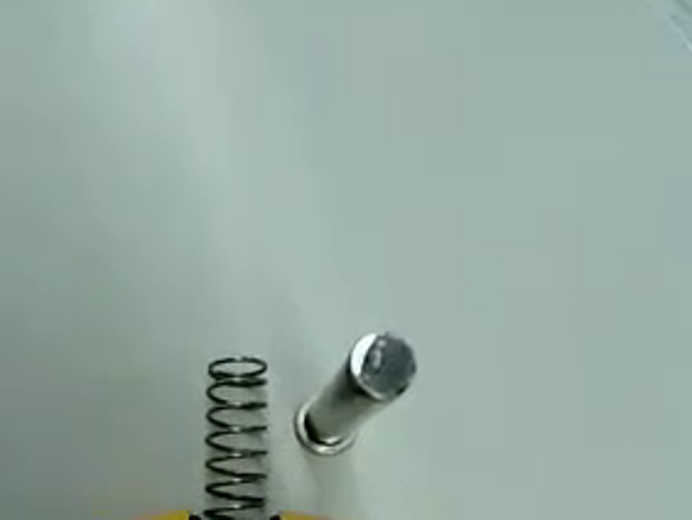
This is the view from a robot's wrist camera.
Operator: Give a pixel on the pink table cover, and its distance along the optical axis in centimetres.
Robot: not found
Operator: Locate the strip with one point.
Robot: can't see any strip
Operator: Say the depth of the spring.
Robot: ~12.7 centimeters
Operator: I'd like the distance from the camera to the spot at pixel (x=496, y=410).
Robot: ~14.5 centimeters
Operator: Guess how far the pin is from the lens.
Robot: ~8.4 centimeters
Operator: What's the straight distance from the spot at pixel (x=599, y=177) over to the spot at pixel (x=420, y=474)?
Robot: ~14.6 centimeters
